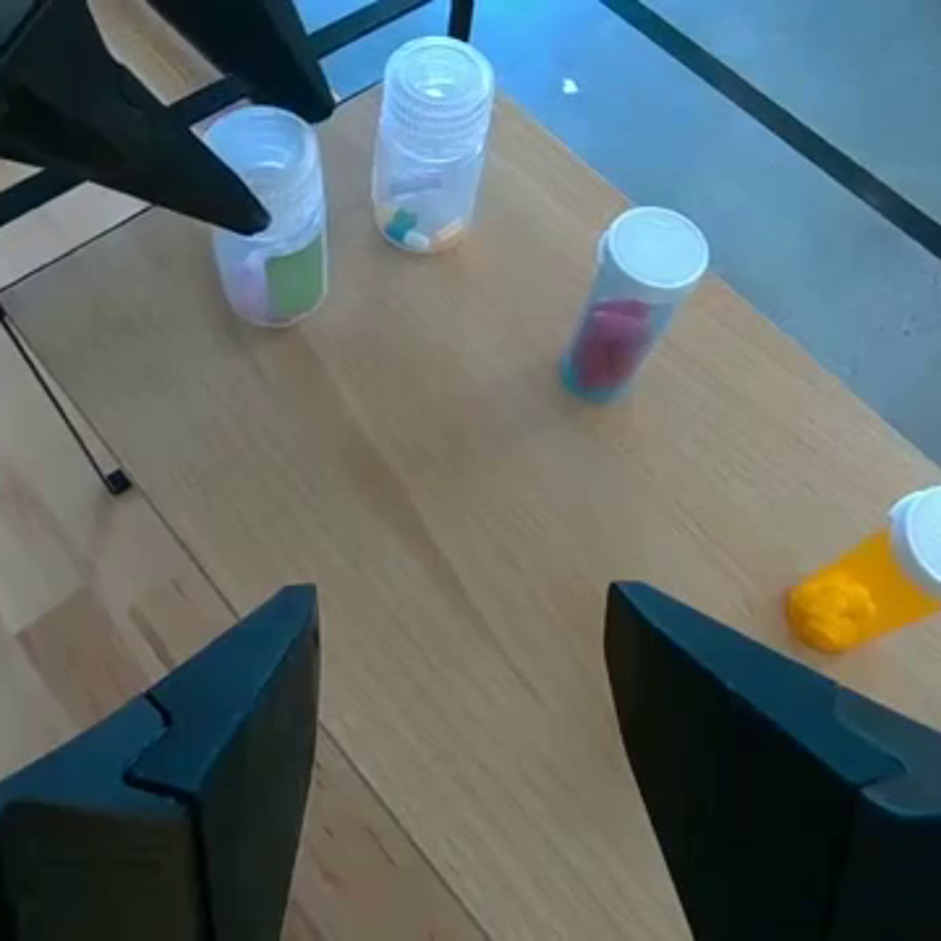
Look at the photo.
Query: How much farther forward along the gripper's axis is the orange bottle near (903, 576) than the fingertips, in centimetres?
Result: 7.7 centimetres forward.
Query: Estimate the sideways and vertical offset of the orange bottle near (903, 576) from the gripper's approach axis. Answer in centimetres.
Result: Shift 10.6 centimetres right and 3.6 centimetres down.
